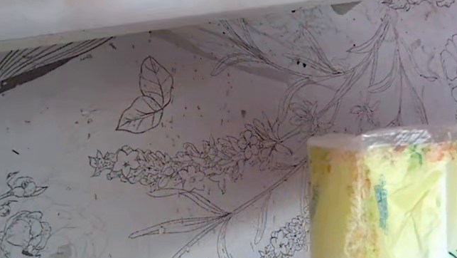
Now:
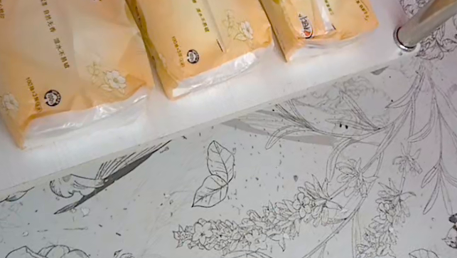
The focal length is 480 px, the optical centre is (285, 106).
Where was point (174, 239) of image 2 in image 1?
[90, 166]
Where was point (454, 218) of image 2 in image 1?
hidden
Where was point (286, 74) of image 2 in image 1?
out of view
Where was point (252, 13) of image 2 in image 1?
out of view
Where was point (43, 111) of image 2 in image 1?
out of view
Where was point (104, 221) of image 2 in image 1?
out of view
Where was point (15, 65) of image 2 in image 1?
out of view
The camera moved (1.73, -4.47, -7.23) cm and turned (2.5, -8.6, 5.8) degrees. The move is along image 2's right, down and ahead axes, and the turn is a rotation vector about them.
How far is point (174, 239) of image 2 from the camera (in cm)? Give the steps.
In image 1: (90, 166)
Lens distortion: small, but non-square pixels can throw off triangulation
Estimated depth ~ 43.1 cm
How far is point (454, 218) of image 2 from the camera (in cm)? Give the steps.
In image 1: hidden, so can't triangulate
Estimated depth ~ 55.0 cm
